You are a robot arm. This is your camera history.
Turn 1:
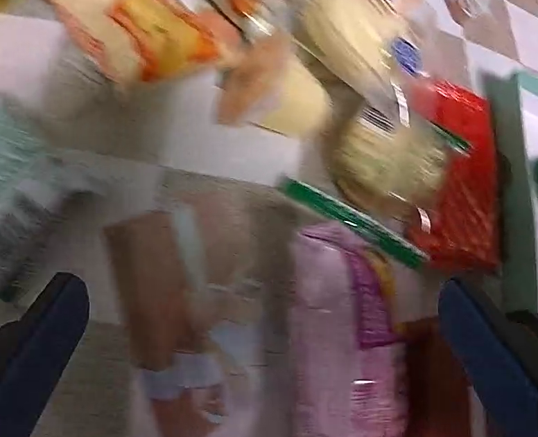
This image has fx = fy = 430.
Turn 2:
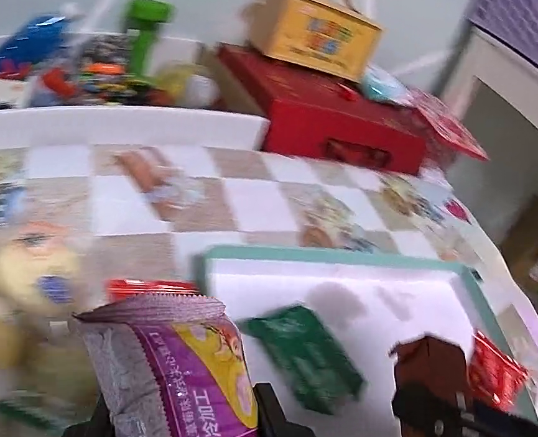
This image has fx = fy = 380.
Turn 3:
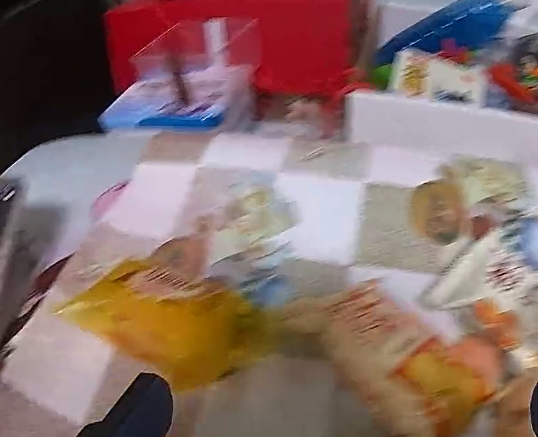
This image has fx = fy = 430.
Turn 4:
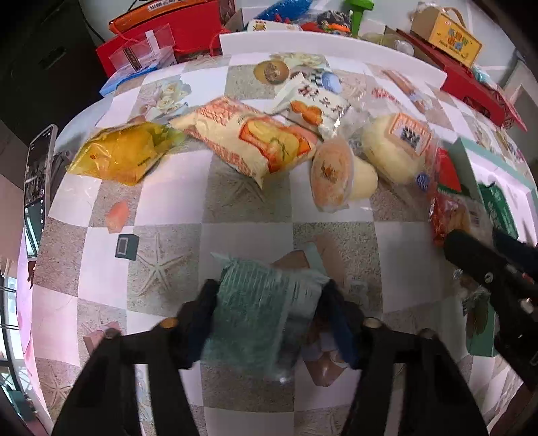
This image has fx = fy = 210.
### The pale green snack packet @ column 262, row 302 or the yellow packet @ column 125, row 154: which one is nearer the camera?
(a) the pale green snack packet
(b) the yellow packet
a

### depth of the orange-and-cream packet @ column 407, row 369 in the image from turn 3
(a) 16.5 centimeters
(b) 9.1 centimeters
a

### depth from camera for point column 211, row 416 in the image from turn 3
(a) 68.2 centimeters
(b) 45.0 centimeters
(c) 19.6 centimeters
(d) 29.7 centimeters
c

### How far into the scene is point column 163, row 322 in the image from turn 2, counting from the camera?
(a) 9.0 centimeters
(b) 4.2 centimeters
a

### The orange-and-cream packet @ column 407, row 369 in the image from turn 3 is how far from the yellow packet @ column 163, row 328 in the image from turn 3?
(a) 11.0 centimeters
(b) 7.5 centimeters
a

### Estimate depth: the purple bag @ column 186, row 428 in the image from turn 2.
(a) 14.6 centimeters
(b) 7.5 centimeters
b

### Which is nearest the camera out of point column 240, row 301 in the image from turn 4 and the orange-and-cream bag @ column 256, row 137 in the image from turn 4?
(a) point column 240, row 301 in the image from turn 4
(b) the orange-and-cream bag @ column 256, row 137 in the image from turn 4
a

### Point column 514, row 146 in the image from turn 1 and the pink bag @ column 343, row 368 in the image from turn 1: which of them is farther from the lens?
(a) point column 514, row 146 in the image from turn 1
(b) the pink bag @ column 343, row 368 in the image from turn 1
a

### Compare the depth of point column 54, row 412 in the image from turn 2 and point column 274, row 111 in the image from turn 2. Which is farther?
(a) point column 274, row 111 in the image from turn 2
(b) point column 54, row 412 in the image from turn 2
a

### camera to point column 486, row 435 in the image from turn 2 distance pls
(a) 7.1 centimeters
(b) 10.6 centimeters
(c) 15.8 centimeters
b

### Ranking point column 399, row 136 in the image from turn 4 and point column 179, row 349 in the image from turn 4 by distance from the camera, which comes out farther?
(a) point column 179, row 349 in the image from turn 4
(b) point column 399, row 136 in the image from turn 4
b

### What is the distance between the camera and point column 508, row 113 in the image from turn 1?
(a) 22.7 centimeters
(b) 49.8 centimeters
a

